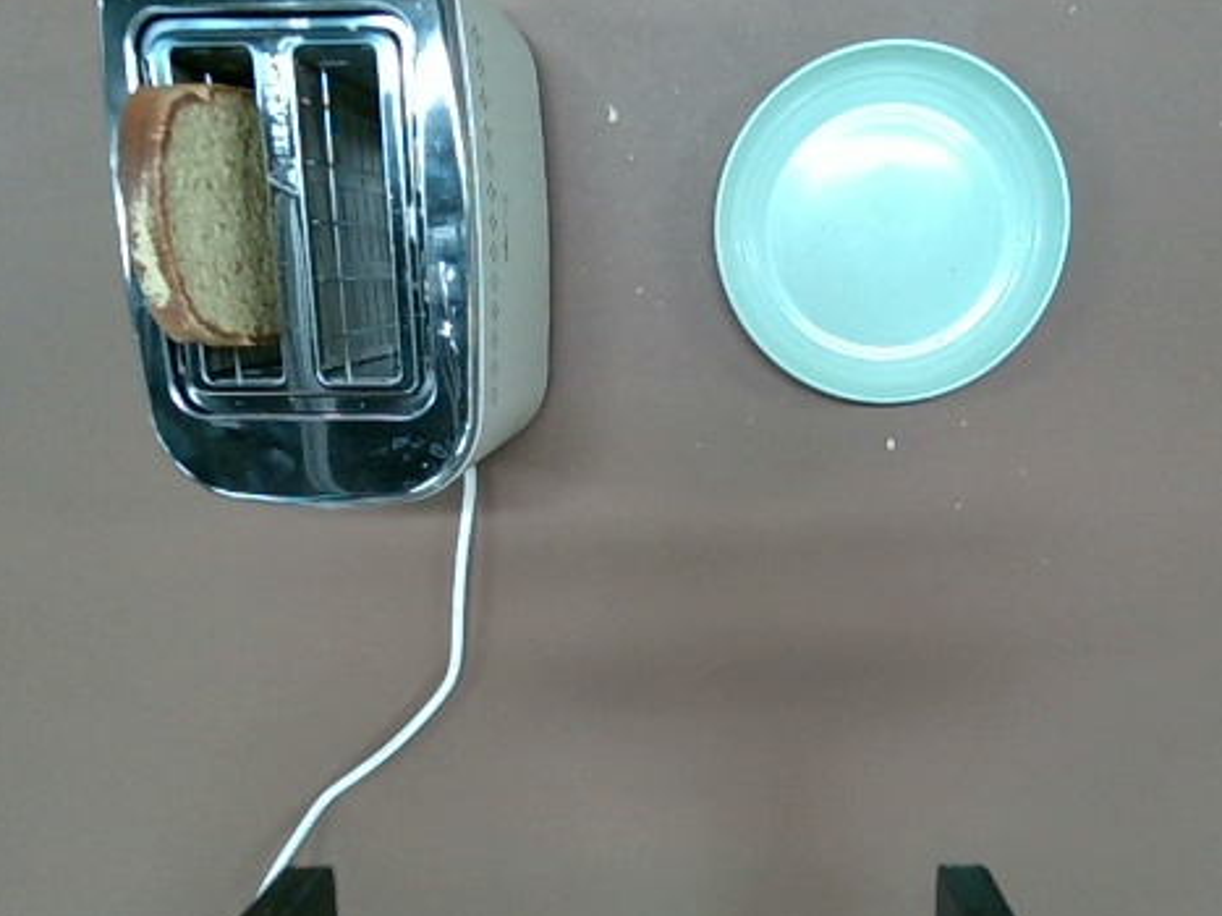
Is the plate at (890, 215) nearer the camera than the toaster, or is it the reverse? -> The toaster.
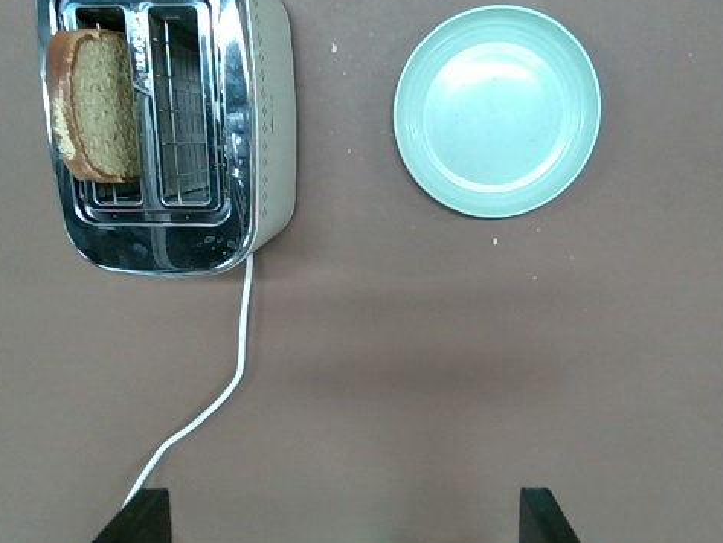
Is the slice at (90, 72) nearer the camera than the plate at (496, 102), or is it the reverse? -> The slice.
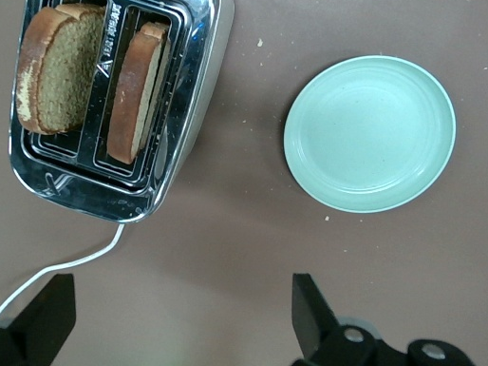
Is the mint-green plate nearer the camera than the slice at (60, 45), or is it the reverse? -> The slice.
